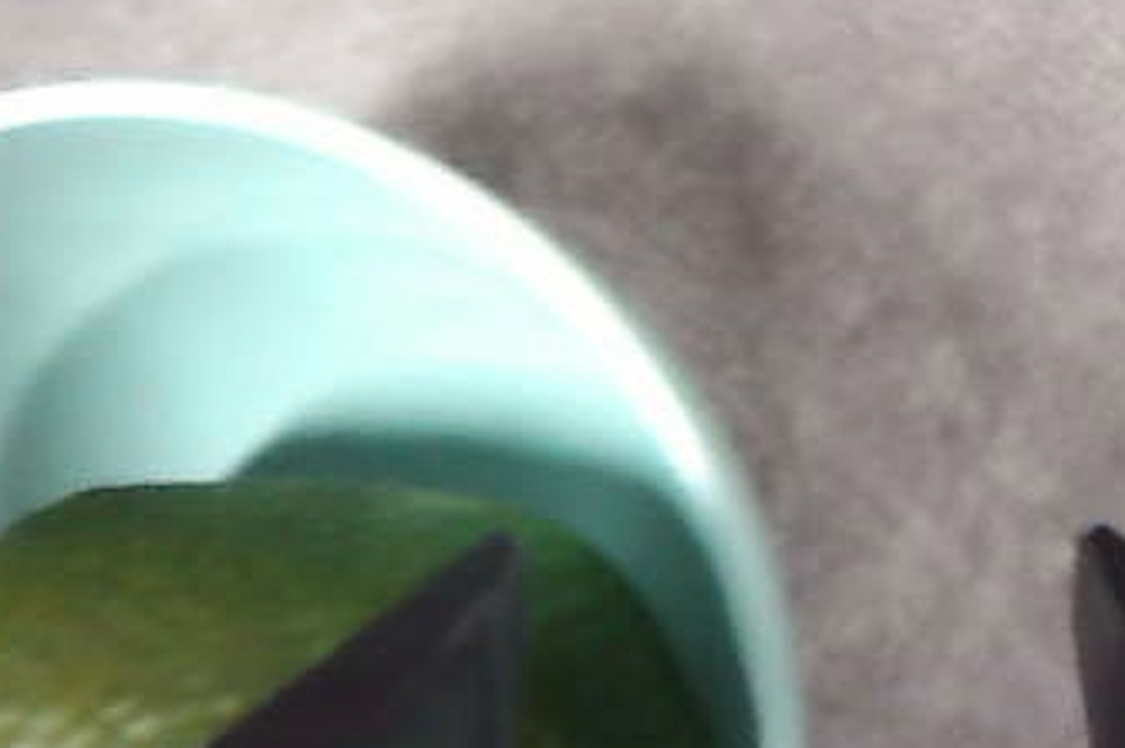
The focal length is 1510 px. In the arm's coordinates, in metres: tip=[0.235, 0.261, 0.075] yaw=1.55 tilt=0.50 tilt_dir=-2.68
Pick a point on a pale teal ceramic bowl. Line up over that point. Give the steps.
Pale teal ceramic bowl: pixel (42, 291)
Where the gripper would land: (803, 582)
Offset right in the picture ~ -0.084 m
Offset up in the picture ~ 0.023 m
Picture right, in the arm's axes = (cos(yaw), sin(yaw)) = (cos(1.55), sin(1.55)) = (0.021, 1.000)
Picture up, in the arm's axes = (-sin(yaw), cos(yaw)) = (-1.000, 0.021)
Move = offset right * picture right + offset up * picture up = -0.084 * (0.021, 1.000) + 0.023 * (-1.000, 0.021) = (-0.025, -0.084) m
Goal = tip + move = (0.235, 0.261) + (-0.025, -0.084) = (0.210, 0.177) m
Distance to move = sqrt((-0.025)**2 + (-0.084)**2) = 0.088 m
Lined up to begin with (within 0.02 m)? 0.088 >= 0.02, so no
